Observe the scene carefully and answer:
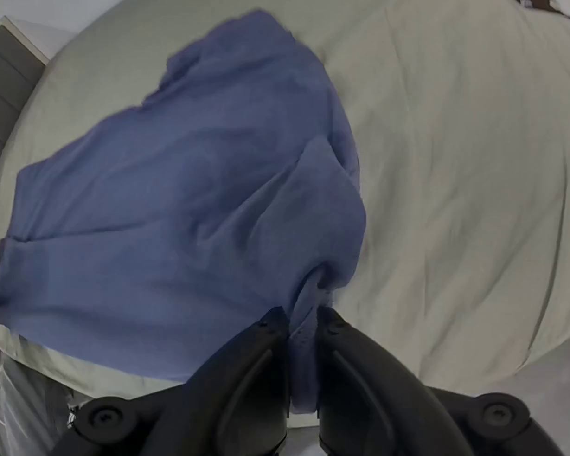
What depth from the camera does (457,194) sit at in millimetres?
176

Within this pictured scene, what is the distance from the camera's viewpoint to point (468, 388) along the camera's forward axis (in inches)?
5.35

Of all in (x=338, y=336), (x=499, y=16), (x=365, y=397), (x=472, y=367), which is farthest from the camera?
(x=499, y=16)

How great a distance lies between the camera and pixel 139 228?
0.235 meters

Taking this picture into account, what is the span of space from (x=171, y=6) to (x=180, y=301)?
24.18 inches

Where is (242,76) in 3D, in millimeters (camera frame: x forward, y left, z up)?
(251, 48, 162)

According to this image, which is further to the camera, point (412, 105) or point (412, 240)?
point (412, 105)

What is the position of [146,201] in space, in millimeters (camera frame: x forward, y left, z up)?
(241, 138, 24)

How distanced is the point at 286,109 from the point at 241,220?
0.357 ft

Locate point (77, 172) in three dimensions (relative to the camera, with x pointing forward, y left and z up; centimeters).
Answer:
(29.4, 29.5, 7.0)

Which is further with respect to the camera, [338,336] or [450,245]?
[450,245]

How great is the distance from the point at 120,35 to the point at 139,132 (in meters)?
0.458

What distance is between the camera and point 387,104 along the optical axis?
0.691 feet

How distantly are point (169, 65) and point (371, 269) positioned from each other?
35.8 cm

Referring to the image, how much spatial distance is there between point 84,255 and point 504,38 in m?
0.586

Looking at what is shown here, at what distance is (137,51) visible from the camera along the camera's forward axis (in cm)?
37.4

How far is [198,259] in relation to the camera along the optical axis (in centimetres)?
21.0

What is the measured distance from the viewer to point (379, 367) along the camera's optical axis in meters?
0.067

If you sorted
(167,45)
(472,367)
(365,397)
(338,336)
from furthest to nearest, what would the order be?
(167,45)
(472,367)
(338,336)
(365,397)

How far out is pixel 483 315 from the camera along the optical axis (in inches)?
5.82

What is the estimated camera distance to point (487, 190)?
16.9 centimetres

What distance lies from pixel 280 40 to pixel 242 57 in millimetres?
50

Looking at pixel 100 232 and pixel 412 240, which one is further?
pixel 100 232
